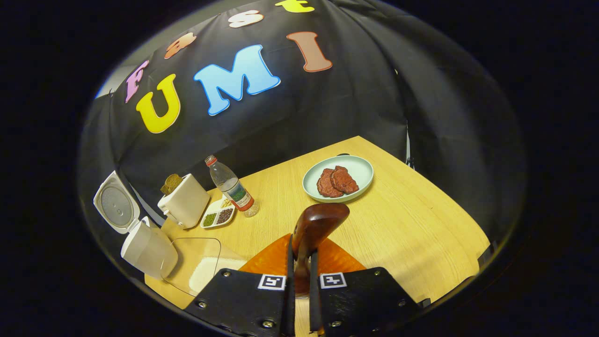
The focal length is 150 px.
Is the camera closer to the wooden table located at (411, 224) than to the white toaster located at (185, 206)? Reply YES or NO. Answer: YES
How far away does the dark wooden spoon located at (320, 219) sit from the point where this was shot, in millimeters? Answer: 78 mm
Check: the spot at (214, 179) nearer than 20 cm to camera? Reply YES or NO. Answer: NO
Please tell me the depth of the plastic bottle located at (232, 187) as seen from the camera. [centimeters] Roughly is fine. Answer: 37 cm
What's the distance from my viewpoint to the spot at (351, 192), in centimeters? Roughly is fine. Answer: 34 cm
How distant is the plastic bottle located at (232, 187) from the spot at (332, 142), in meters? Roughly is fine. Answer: 0.55 m
